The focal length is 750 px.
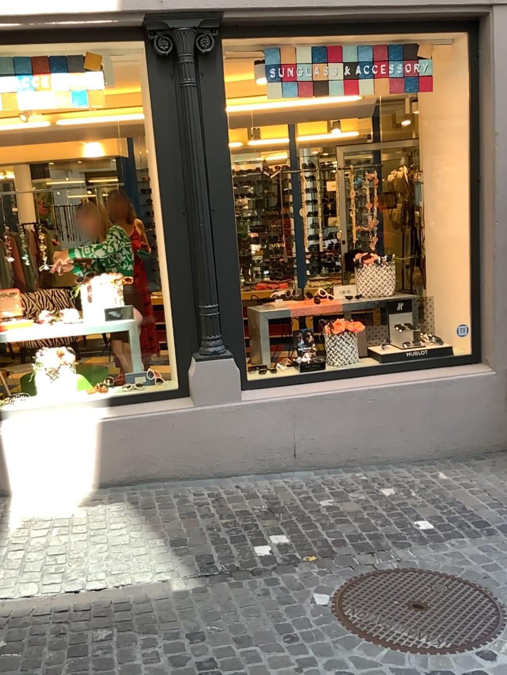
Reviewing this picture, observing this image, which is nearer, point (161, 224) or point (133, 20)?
point (133, 20)

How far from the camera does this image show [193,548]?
3842 mm

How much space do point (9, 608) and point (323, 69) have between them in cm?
349

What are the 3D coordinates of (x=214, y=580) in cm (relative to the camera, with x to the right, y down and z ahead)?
(-18, 113, 349)

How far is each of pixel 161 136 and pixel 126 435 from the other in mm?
1825

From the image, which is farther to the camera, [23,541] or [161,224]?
[161,224]

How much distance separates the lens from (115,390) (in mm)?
4861

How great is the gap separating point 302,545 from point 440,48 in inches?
130

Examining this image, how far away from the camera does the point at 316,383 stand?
495 centimetres

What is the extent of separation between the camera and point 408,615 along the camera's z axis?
3.10 m

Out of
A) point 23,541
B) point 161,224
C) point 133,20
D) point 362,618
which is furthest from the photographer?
point 161,224

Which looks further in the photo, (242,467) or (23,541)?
(242,467)

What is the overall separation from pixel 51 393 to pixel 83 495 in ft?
2.17

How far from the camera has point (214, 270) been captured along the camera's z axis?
4.75 metres

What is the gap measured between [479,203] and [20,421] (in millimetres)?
3203

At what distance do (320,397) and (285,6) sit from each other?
7.74ft

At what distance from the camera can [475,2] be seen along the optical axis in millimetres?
4620

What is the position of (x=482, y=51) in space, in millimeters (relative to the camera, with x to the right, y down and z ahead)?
(1432, -1787, 4723)

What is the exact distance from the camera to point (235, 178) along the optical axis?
495cm

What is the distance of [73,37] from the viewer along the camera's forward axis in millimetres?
4333

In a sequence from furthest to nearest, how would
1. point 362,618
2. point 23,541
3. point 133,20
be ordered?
point 133,20 → point 23,541 → point 362,618

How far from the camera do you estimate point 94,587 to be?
3.45m

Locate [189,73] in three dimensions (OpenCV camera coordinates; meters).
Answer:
(-0.37, -1.56, 4.47)
